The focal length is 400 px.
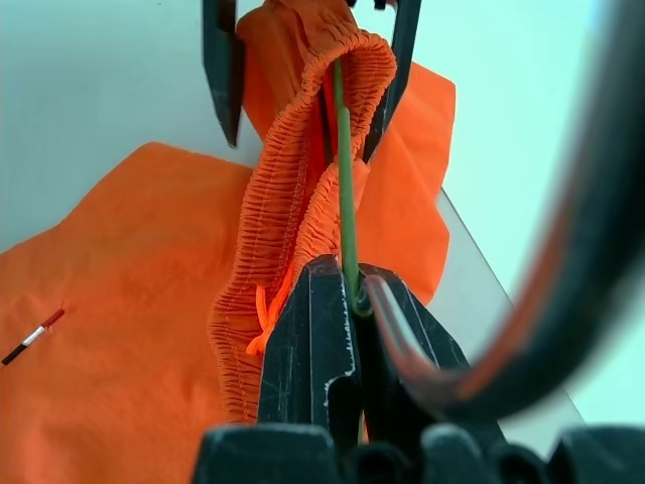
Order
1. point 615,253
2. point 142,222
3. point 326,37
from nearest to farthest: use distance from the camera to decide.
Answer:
point 615,253 → point 326,37 → point 142,222

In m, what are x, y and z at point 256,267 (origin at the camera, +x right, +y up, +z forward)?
(-0.021, -0.009, 0.136)

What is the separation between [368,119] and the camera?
0.429 feet

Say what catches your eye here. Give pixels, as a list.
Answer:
- thin olive wire hanger (343, 151)

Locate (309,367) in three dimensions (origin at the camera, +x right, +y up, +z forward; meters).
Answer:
(-0.001, -0.019, 0.061)

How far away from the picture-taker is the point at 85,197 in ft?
0.74

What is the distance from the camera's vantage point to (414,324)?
7.5 centimetres

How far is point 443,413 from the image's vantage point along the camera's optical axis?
2.51 inches

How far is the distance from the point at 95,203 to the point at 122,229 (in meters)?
0.02

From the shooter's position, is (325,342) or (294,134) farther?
(294,134)

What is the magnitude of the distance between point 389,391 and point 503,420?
0.069 feet

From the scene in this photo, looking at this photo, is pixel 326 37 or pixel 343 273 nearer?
pixel 343 273

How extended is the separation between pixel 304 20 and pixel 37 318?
187mm

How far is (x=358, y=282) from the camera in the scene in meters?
0.08

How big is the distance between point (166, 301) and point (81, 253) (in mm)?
51

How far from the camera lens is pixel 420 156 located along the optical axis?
0.29 metres

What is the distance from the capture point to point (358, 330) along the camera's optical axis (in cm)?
7.4

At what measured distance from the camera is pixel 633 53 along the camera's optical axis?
78mm
